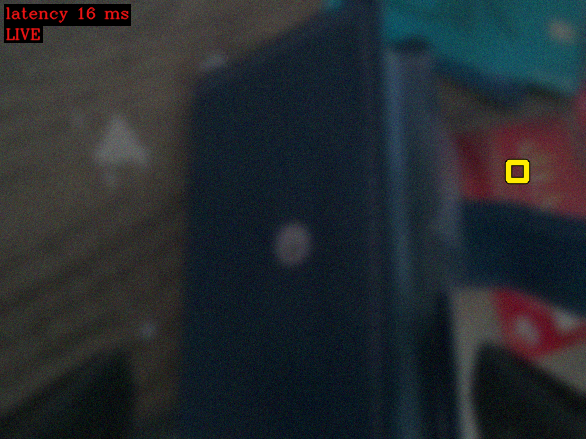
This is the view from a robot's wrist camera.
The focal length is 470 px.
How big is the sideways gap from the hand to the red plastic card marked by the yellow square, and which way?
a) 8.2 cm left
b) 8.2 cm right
b

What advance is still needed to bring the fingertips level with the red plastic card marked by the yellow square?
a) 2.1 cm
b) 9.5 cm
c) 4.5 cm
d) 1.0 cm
b

